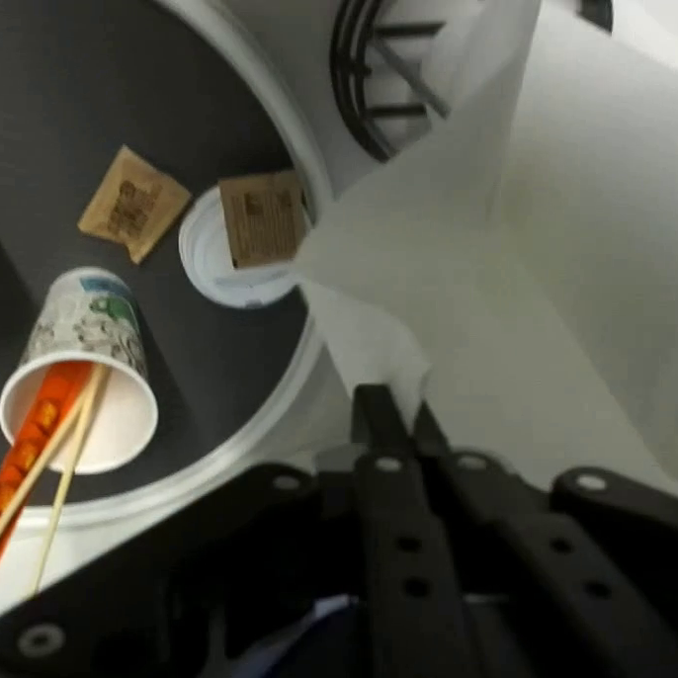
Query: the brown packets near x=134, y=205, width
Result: 5.1 cm
